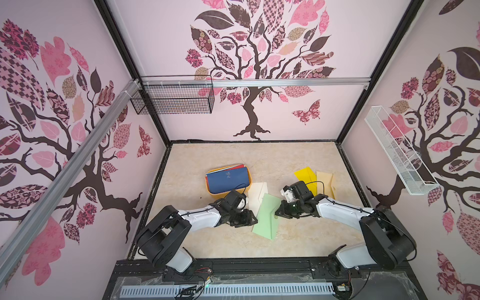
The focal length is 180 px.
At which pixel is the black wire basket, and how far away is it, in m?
(145, 101), 1.000 m
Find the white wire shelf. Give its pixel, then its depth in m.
(395, 149), 0.823 m
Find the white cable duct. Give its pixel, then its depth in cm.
(194, 292), 68.9 cm
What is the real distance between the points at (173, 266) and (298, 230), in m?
0.564
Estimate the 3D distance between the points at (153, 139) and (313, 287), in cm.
110.7
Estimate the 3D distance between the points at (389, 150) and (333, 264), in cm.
56.7
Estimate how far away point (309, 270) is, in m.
0.757
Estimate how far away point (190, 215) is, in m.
0.524
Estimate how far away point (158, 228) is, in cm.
48.4
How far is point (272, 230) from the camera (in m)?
0.845
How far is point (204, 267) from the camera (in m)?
0.757
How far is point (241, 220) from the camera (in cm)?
77.9
